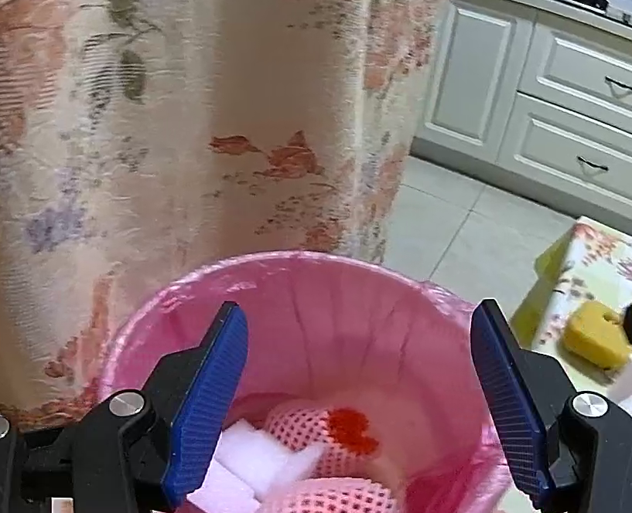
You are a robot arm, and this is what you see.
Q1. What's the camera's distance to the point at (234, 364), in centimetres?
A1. Roughly 10.8 cm

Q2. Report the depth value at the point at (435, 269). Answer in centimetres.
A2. Roughly 141.4 cm

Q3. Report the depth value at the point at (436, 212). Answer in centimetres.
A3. Roughly 165.1 cm

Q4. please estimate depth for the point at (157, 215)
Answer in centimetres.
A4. Roughly 30.4 cm

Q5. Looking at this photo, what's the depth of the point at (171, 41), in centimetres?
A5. Roughly 24.5 cm

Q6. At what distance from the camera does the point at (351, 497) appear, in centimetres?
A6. Roughly 28.6 cm

